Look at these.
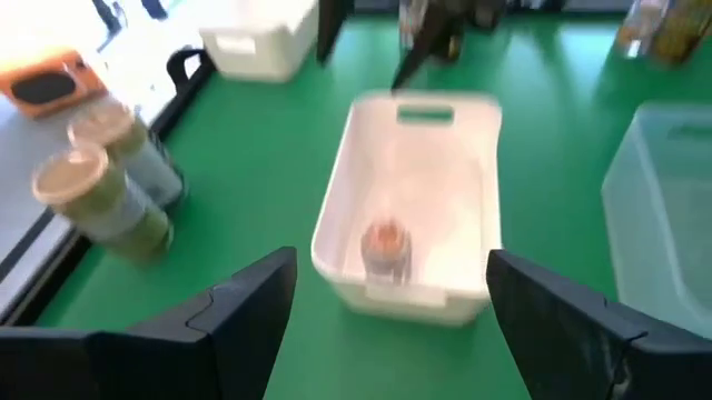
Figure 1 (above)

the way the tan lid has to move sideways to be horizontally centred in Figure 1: right.
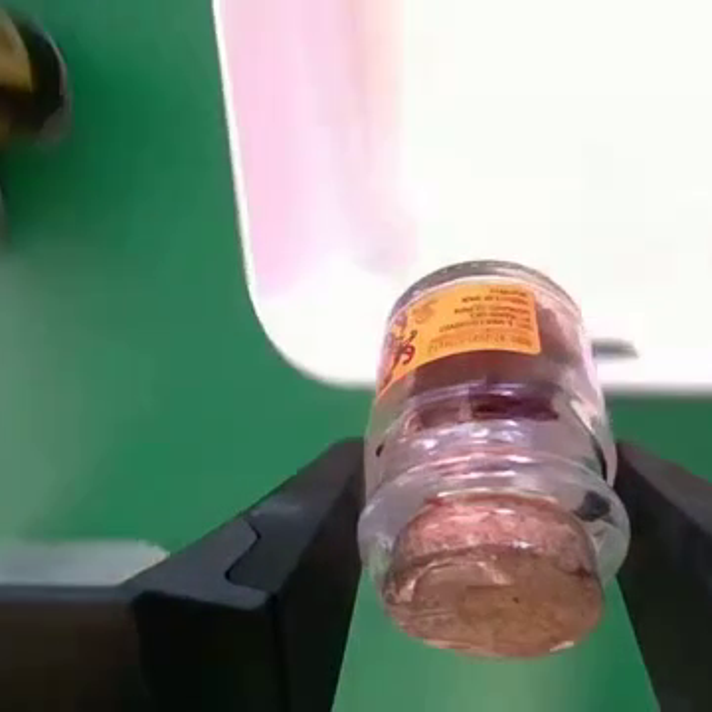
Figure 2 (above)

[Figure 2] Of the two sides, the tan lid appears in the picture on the right.
